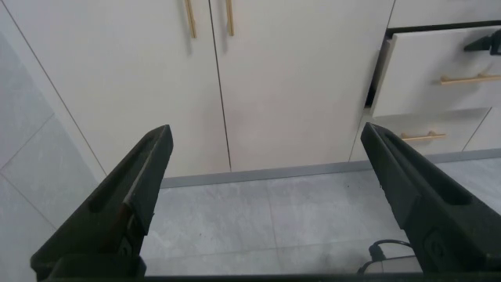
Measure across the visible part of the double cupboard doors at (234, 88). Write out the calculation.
Actual size ≈ 80.9 cm
Endpoints: (55, 88), (367, 88)
Size in pixels = 367 - 55 = 312 px
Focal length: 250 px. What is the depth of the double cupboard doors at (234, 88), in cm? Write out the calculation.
Distance = focal length × actual size / size in pixels = 250 × 80.9 / 312 = 64.8 cm
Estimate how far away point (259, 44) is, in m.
0.599
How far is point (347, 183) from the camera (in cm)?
94.6
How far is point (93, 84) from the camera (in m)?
0.620
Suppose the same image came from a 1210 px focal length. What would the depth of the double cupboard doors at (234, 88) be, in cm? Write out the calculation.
Distance = focal length × actual size / size in pixels = 1210 × 80.9 / 312 = 313.7 cm
